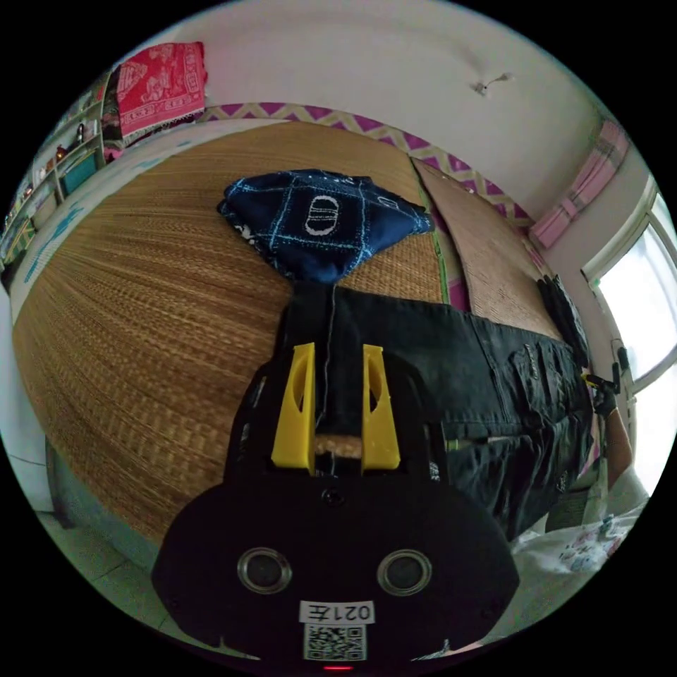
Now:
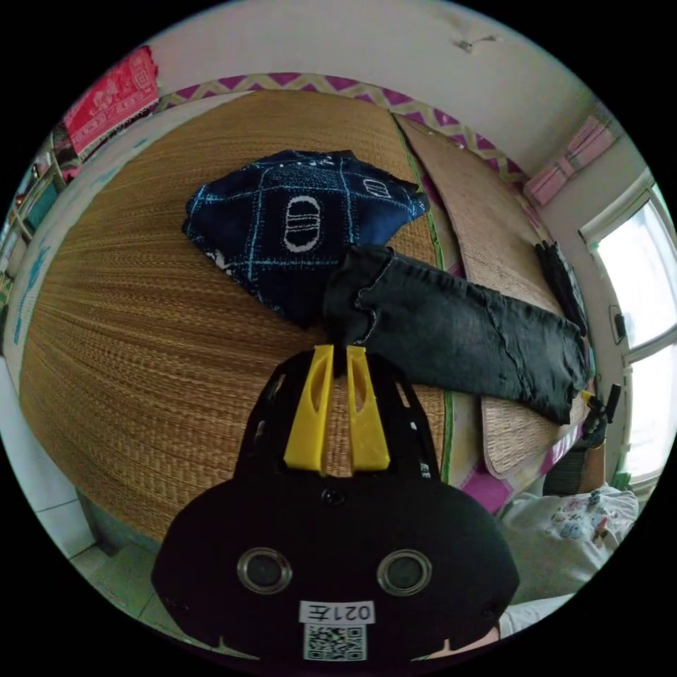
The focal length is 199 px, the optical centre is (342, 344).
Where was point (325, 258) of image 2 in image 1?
[338, 242]
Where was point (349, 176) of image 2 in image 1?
[366, 192]
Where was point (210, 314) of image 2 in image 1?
[226, 272]
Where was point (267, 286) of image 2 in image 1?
[285, 255]
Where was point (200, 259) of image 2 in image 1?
[228, 231]
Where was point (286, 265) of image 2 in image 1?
[304, 242]
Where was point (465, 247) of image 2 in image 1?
[468, 265]
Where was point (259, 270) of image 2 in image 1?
[280, 242]
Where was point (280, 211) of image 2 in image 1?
[305, 204]
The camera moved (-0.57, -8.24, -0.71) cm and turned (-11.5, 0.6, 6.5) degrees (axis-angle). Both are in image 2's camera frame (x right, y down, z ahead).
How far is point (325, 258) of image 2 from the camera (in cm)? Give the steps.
Same point in image 1: (338, 242)
Lens distortion: too large to triangulate
Depth ≈ 22.1 cm
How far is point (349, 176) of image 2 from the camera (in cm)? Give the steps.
Same point in image 1: (366, 192)
Lens distortion: too large to triangulate
Depth ≈ 28.2 cm
